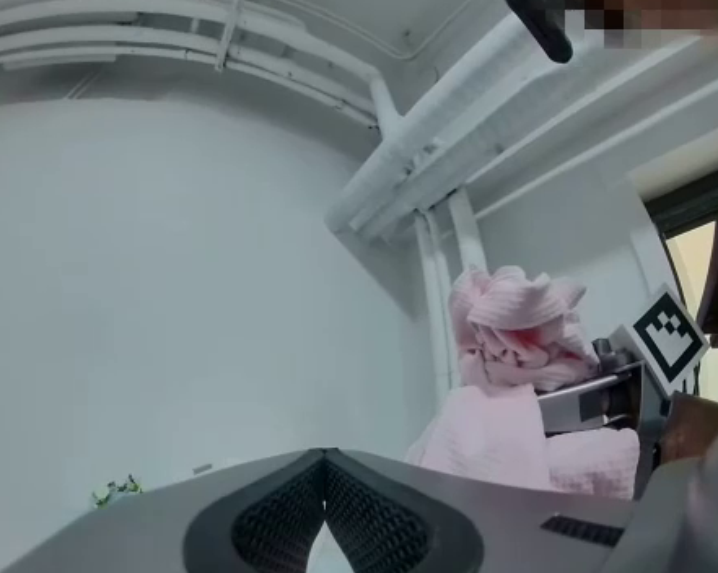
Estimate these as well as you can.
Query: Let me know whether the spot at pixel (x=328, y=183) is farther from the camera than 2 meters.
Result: no
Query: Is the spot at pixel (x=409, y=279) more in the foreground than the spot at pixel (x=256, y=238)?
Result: no
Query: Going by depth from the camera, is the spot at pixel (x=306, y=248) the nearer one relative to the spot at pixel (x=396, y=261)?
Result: yes
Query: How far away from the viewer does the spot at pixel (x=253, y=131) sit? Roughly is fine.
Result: about 1.3 meters
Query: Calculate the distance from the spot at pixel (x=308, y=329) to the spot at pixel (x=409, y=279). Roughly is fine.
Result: about 0.8 meters
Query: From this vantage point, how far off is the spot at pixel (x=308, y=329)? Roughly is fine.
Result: about 1.0 meters
